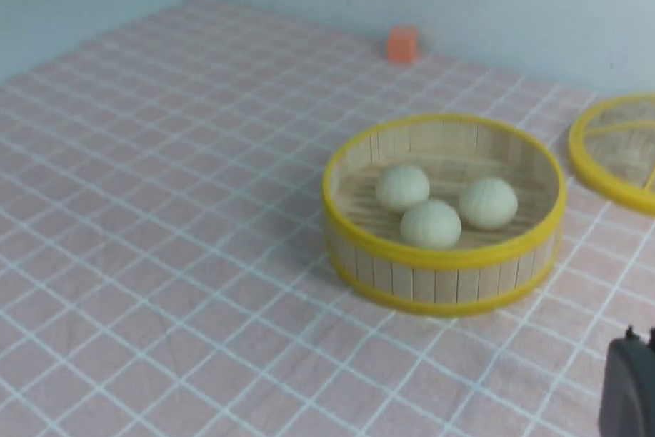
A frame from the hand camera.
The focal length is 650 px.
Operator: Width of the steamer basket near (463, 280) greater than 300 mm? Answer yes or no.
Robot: No.
